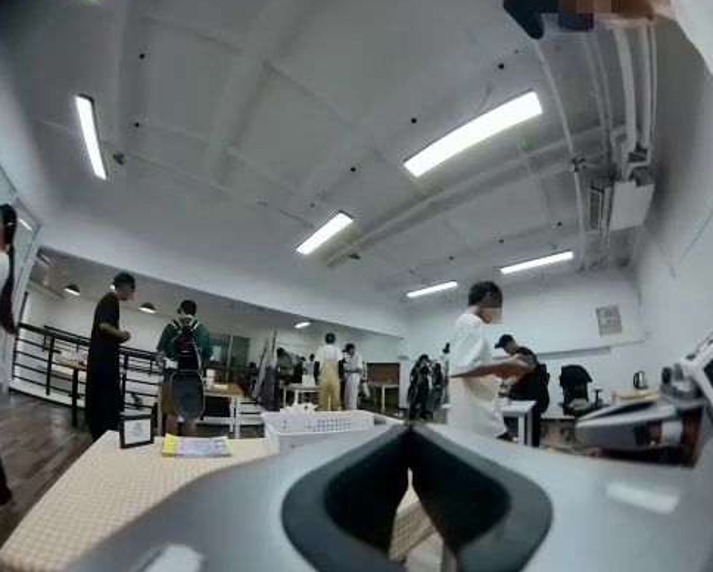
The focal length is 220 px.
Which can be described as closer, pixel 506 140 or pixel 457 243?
pixel 506 140

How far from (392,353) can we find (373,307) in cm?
147.8

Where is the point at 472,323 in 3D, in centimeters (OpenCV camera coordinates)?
(56.1, 17.8, 97.4)

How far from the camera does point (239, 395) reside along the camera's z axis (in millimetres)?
2355

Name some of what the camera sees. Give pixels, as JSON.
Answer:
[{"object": "basket", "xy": [320, 428]}]

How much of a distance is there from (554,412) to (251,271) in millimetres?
6343

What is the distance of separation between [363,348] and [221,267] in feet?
14.754

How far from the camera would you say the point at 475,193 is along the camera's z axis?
8.425ft

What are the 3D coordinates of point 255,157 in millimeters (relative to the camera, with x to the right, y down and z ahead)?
(-1409, -1750, 2833)

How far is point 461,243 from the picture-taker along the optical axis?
375.2 cm

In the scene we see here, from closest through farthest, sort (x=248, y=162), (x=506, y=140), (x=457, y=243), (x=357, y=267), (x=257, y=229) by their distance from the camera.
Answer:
(x=506, y=140), (x=248, y=162), (x=457, y=243), (x=257, y=229), (x=357, y=267)

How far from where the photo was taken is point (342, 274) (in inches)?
206.28

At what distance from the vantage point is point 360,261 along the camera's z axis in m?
4.880

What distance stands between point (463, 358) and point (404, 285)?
4573 millimetres

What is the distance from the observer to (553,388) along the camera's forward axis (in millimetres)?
2935

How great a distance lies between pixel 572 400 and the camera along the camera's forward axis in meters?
2.202

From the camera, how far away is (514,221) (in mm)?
2968

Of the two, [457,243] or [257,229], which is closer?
[457,243]
